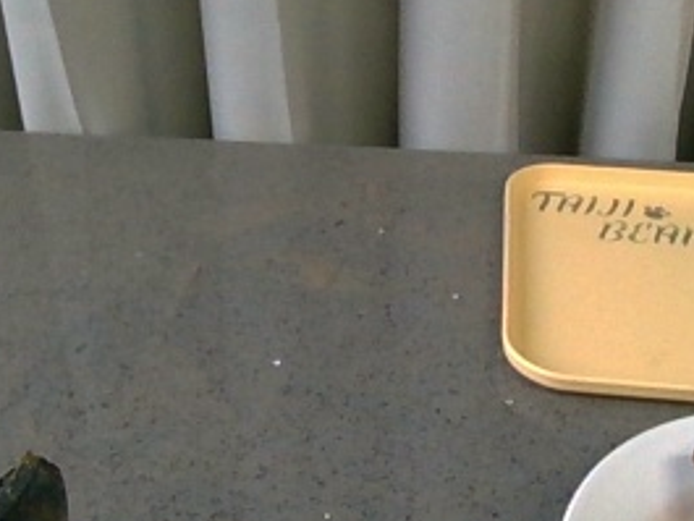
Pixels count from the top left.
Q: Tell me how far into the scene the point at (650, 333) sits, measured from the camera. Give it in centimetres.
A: around 53.6 centimetres
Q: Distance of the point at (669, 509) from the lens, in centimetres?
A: around 40.3 centimetres
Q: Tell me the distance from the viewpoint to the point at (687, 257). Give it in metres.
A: around 0.599 metres
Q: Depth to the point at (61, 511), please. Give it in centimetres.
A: around 10.2 centimetres
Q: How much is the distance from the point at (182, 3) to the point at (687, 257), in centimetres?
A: around 36.8 centimetres
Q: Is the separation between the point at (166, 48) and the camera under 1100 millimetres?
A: yes
